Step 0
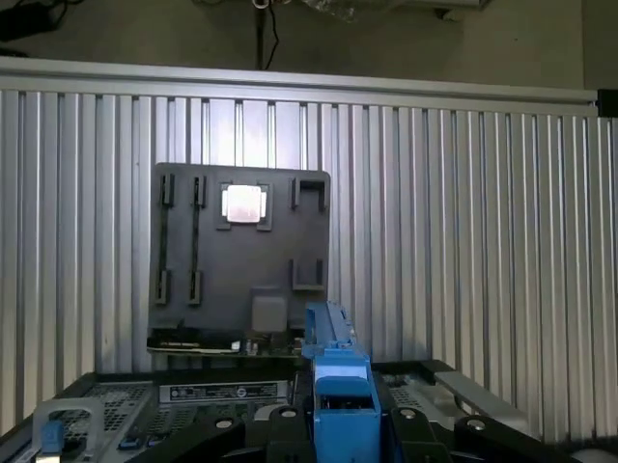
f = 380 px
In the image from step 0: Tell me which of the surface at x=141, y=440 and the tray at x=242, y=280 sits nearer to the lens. the surface at x=141, y=440
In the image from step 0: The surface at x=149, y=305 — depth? about 42.9 centimeters
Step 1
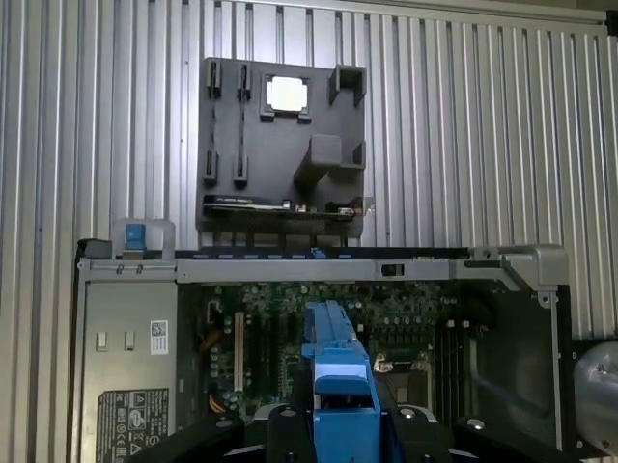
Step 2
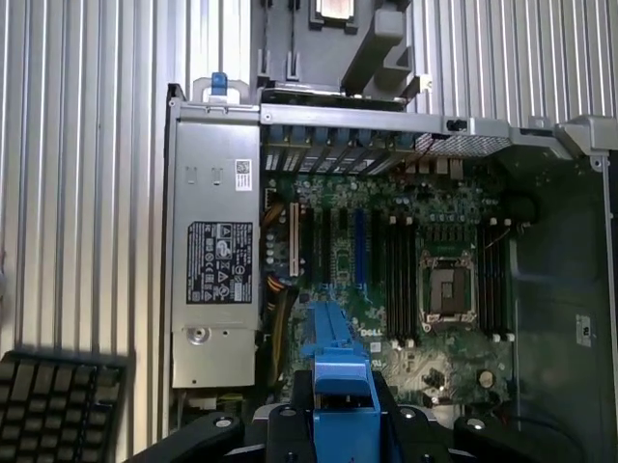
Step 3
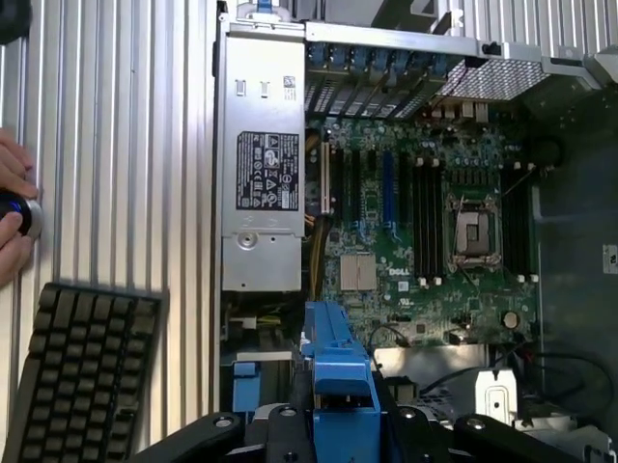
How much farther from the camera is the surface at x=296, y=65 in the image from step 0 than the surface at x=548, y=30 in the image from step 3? 77.2 centimeters
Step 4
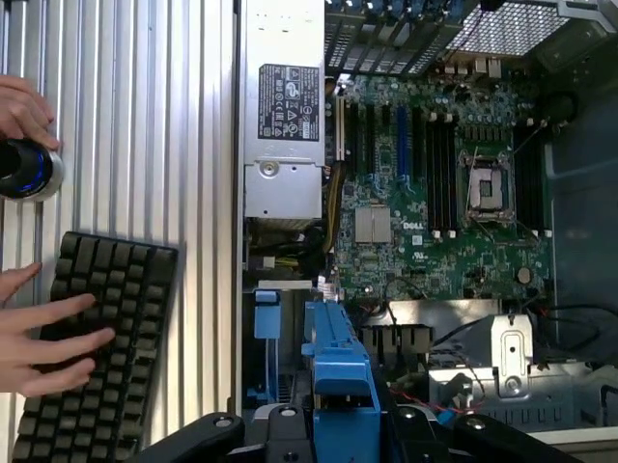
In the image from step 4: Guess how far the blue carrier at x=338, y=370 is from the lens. about 11.0 centimeters
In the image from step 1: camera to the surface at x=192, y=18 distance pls about 48.0 centimeters
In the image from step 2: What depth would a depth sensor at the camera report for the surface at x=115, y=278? about 43.9 centimeters
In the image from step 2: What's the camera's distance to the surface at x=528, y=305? about 46.9 centimeters
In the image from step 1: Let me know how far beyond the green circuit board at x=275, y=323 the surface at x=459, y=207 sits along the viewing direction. about 7.4 centimeters
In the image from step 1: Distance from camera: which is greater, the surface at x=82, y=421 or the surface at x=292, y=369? the surface at x=292, y=369
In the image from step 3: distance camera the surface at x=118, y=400 about 40.3 centimeters
